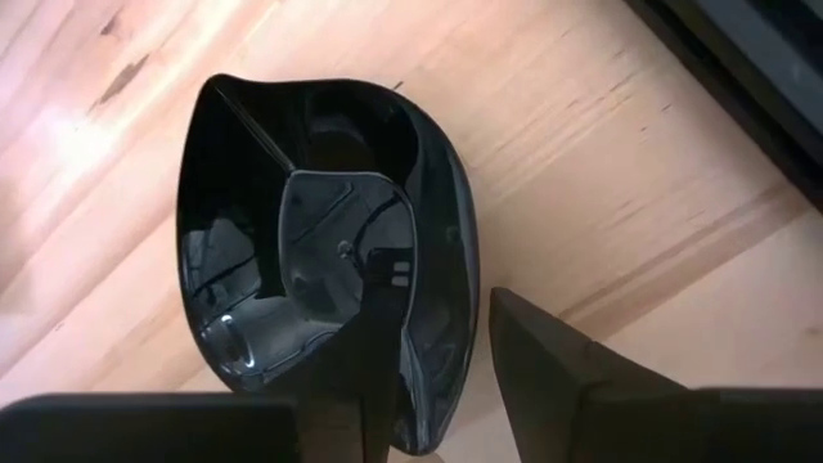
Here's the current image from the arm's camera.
With the glossy black teardrop plate at (322, 257) as the reference, the black rail at (759, 77) lies to the right in the picture.
best vertical move in the frame to get away from the black rail at (759, 77): down
The answer for where the black rail at (759, 77) is vertically in the image relative to the glossy black teardrop plate at (322, 257) is up.
